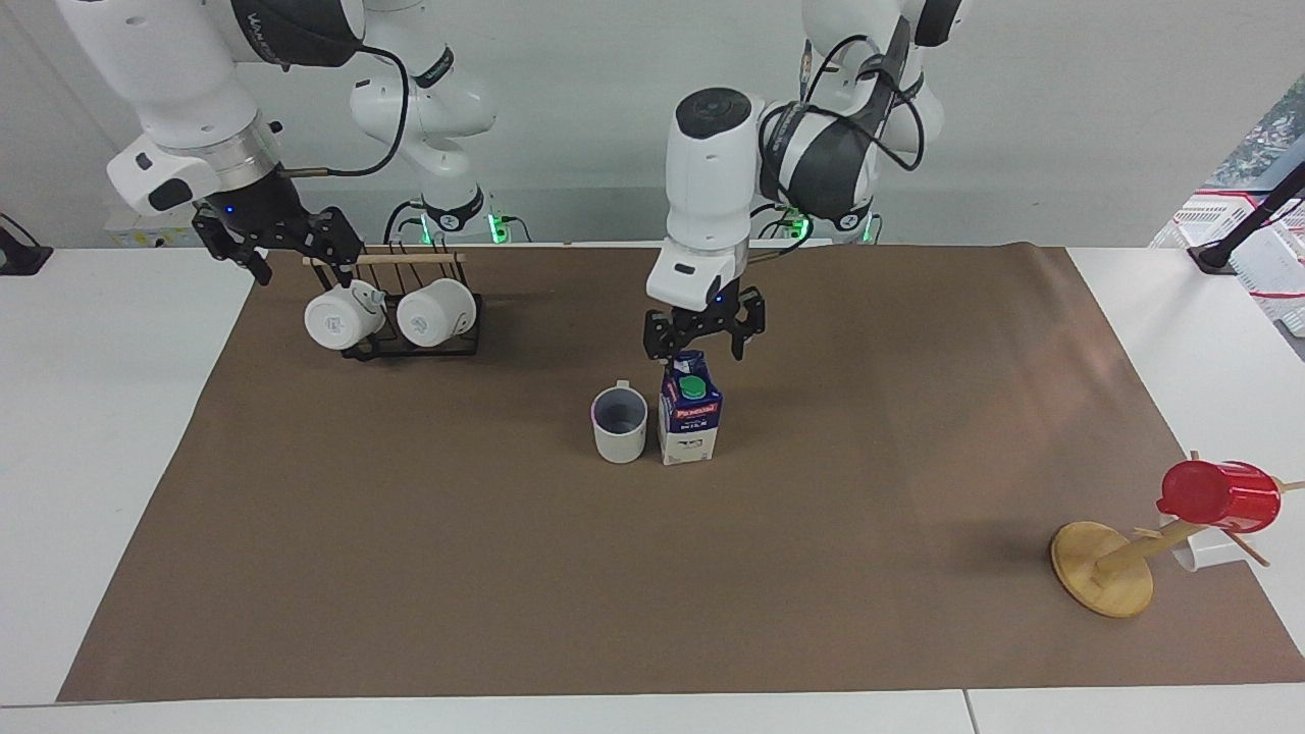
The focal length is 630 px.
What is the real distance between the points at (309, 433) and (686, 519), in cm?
60.9
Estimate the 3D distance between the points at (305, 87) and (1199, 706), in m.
2.099
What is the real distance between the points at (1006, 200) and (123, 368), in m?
2.295
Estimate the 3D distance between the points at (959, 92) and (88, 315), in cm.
202.8
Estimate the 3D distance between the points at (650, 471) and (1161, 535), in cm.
65.7
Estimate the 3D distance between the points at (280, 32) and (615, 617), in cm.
73.5
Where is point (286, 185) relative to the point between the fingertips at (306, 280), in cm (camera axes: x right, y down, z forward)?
4.6, -7.5, -11.7
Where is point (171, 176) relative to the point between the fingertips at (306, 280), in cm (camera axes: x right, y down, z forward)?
-0.1, -5.8, -19.9
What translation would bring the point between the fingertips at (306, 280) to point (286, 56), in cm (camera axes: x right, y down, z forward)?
8.0, -16.9, -17.5
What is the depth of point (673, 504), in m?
0.930
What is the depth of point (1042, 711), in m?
0.781
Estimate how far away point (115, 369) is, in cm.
104.7
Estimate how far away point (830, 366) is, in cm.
108.7
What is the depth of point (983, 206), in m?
2.021
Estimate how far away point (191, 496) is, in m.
0.920
